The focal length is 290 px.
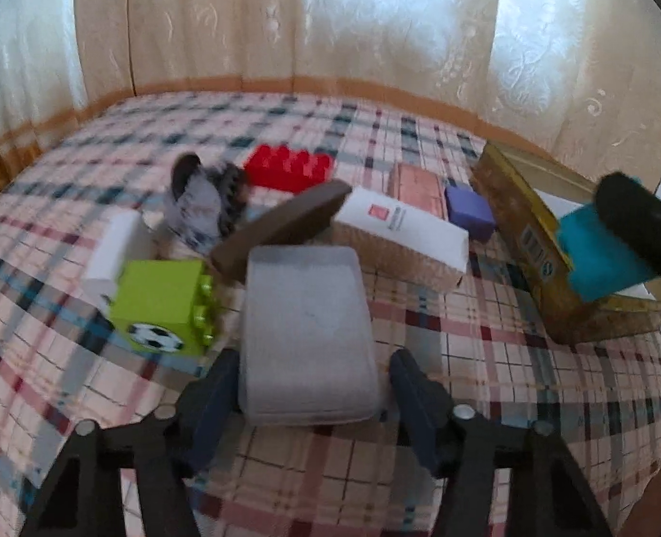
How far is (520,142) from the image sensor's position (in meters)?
0.367

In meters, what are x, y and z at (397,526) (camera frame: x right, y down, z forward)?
(0.029, 0.101, 0.079)

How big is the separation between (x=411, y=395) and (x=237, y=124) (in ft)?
1.057

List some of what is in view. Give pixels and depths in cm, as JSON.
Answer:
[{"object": "brown slab", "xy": [281, 231], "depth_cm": 15.0}, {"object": "table", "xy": [467, 365], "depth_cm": 13.4}, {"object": "small white block", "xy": [116, 250], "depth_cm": 10.9}, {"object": "purple block", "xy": [470, 207], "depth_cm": 20.0}, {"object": "pink box", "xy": [417, 188], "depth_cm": 20.9}, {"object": "white carton", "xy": [403, 236], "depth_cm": 15.4}]

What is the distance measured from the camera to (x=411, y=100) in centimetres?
37.5

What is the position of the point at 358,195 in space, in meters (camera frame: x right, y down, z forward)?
(0.017, -0.044, 0.173)

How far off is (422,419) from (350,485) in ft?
0.151

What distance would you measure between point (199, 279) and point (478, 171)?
26.6 centimetres

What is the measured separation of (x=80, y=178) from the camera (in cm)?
20.9

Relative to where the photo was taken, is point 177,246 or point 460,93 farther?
point 460,93

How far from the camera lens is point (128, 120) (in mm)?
312

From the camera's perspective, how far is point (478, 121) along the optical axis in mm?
370

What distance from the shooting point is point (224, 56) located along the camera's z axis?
0.346 m

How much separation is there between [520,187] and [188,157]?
0.791 feet

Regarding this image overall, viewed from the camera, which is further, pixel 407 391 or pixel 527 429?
pixel 407 391

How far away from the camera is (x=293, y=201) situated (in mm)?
164

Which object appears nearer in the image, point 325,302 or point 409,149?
point 325,302

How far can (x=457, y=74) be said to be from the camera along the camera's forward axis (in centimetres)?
32.0
